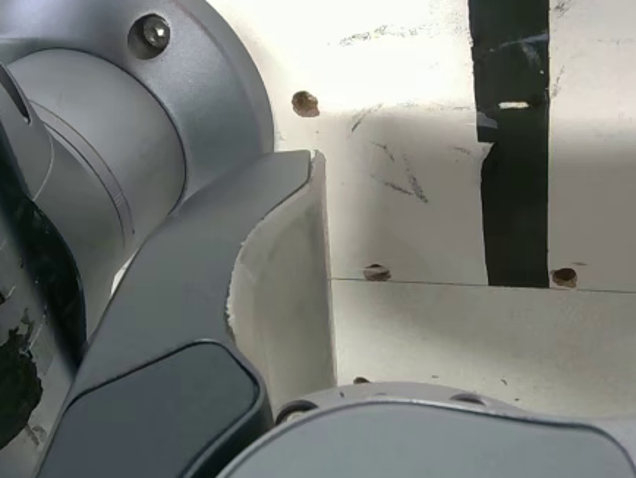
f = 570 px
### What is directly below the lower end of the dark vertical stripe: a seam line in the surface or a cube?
A seam line

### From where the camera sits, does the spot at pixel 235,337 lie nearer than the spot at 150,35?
yep

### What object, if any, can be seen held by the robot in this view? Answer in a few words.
No held object is visible

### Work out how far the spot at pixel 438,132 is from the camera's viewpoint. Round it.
18 centimetres

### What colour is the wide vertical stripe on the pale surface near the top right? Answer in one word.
Black

